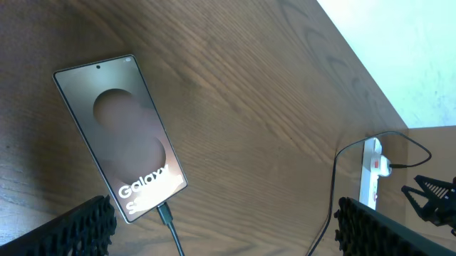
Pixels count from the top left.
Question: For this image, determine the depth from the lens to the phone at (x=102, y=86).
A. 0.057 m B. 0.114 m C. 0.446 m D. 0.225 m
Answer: D.

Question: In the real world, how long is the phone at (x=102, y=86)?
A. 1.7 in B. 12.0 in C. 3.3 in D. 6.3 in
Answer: D.

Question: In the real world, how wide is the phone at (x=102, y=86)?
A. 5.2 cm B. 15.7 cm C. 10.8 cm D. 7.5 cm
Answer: D.

